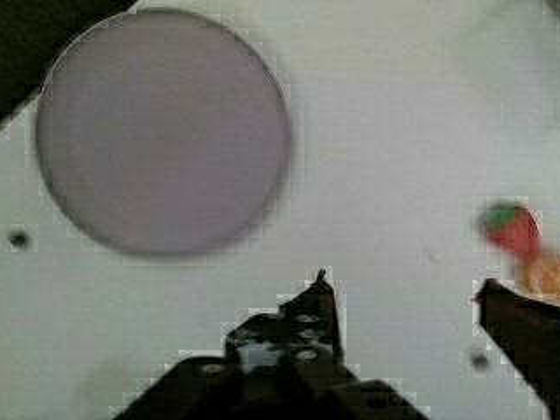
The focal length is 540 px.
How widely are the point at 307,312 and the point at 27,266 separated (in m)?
0.486

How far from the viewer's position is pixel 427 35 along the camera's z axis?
0.540 m

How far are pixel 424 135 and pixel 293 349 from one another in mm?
460

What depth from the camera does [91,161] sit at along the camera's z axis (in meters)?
0.520

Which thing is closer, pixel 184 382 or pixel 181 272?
pixel 184 382

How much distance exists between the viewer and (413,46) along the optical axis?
0.540m

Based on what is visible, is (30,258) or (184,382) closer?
(184,382)

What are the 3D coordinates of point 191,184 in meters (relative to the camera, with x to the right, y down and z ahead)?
(-0.085, -0.024, 0.522)

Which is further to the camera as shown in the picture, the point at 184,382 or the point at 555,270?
the point at 555,270

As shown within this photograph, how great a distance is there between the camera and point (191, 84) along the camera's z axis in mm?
515

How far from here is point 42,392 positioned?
0.545 m

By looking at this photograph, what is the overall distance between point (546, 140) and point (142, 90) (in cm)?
40.1

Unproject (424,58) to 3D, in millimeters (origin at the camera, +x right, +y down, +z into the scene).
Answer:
(146, -153, 539)

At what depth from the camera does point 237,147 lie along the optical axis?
523 millimetres

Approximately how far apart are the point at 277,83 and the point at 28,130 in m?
0.250

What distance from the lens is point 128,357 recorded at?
54.3 cm

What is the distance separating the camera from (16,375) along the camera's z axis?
546 millimetres

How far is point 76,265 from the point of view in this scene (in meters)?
0.546

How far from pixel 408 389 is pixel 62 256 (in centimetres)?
36.8

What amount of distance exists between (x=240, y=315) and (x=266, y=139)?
0.177 m

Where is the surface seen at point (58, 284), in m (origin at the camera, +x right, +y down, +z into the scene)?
(-0.218, 0.073, 0.546)
